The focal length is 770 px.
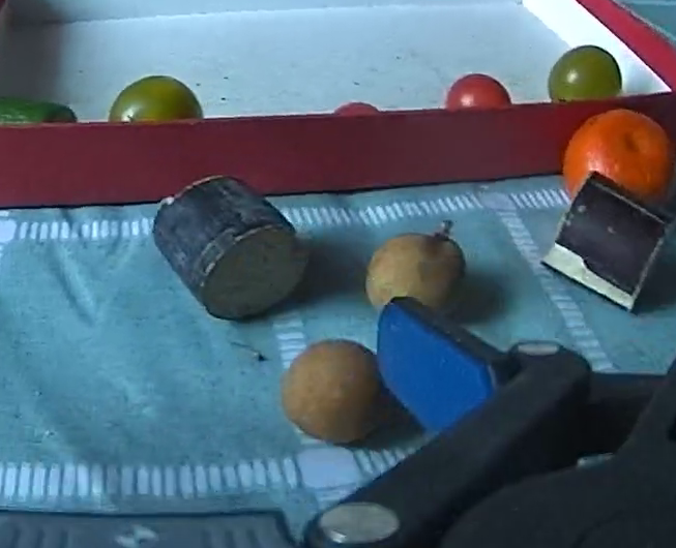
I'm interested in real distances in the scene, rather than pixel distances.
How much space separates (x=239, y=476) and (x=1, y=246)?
118mm

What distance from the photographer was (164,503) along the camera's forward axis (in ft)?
0.56

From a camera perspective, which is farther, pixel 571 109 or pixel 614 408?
pixel 571 109

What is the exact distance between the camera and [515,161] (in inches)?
11.41

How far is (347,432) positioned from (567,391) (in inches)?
3.79

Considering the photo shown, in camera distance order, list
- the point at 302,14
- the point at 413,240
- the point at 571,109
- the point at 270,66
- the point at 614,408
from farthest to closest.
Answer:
the point at 302,14 → the point at 270,66 → the point at 571,109 → the point at 413,240 → the point at 614,408

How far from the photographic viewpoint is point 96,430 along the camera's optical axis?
184 millimetres

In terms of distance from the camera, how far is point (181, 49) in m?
0.36

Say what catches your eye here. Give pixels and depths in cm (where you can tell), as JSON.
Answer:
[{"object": "green fruit", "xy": [29, 113], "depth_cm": 24.5}, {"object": "red box", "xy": [262, 170]}]

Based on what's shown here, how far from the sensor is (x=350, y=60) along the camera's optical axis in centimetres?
37.0

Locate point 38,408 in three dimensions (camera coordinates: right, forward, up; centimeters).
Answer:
(-7.4, 18.6, -3.7)

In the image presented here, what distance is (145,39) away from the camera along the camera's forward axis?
0.37m

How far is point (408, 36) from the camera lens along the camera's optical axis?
0.40 metres

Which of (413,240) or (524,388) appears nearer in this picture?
(524,388)

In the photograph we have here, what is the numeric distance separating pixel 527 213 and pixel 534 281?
0.129 ft

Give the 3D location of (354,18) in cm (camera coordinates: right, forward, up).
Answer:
(1.2, 41.1, 13.9)

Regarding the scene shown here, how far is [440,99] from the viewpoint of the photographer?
34.8cm

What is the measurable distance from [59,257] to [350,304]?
0.09 metres
